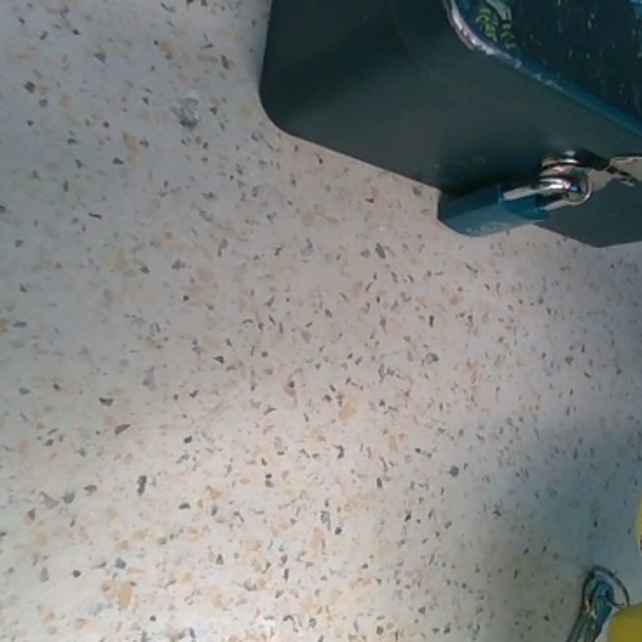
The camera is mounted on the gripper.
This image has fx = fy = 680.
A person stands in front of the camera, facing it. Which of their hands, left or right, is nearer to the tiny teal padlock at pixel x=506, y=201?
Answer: Left
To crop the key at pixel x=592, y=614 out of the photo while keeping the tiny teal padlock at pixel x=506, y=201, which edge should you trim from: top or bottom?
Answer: Bottom
